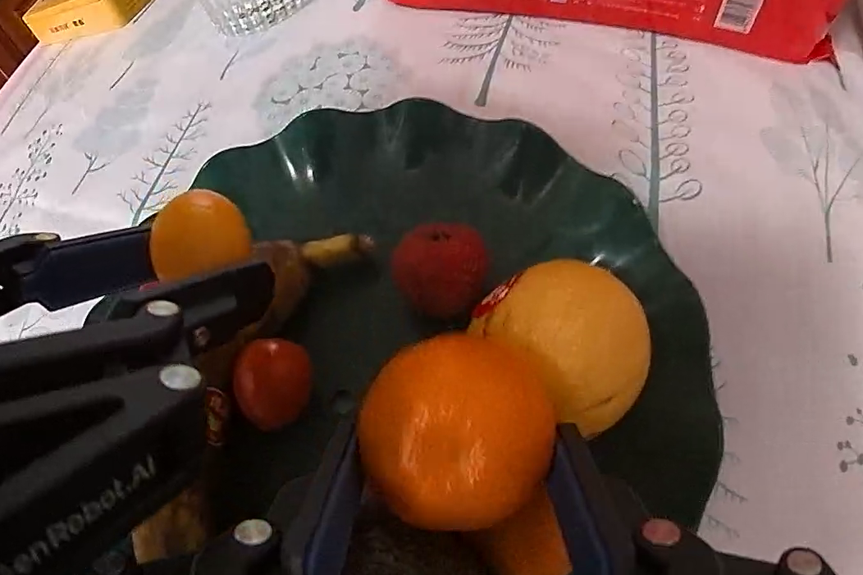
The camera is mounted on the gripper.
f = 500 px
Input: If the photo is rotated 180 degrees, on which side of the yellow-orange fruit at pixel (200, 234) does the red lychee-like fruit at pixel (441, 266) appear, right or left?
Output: left
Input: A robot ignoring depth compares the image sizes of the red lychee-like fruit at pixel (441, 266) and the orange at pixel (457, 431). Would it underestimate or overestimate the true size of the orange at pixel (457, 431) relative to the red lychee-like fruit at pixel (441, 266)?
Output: overestimate
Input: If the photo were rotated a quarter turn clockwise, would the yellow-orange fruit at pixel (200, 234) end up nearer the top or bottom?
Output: top
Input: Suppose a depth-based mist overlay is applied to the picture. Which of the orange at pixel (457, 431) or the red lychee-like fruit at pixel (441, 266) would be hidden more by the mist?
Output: the red lychee-like fruit
